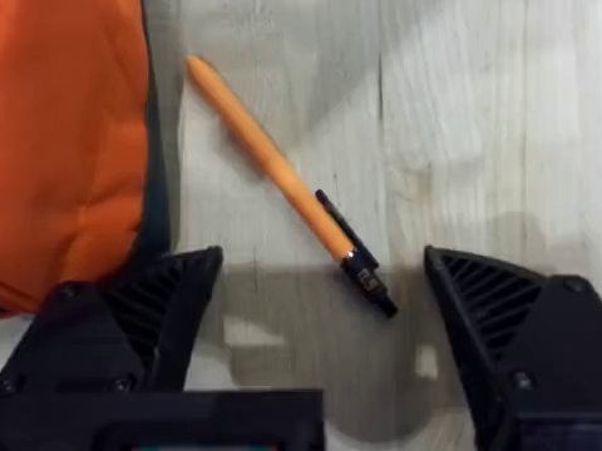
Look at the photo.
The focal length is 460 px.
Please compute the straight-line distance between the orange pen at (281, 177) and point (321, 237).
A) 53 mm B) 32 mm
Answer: B
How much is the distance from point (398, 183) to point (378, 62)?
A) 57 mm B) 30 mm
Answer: A
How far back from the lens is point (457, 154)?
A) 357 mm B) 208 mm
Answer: B
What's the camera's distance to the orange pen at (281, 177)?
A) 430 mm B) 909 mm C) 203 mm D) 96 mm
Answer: C
